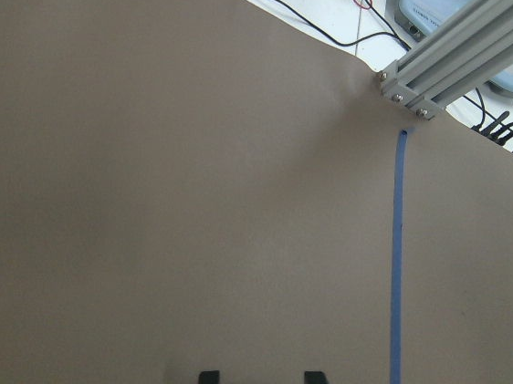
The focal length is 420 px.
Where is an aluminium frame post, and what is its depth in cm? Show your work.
Pixel: (452, 66)
Edges: (448, 20), (494, 76)
Span in pixels = √((494 − 448)² + (76 − 20)²) = 72 px
Actual span ≈ 6.7 cm
Distance from the camera = focal length × actual span / span in pixels = 420 × 6.7 / 72 = 39.1 cm
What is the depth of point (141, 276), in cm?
26.4
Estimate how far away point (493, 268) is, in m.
0.400
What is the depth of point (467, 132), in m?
0.475
